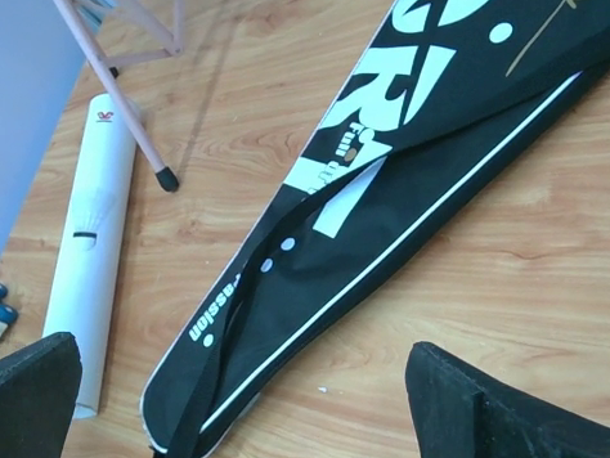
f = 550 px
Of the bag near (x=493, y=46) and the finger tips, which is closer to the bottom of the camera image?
the finger tips

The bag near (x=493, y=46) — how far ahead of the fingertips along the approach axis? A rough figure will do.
30 cm

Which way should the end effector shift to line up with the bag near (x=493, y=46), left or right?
right

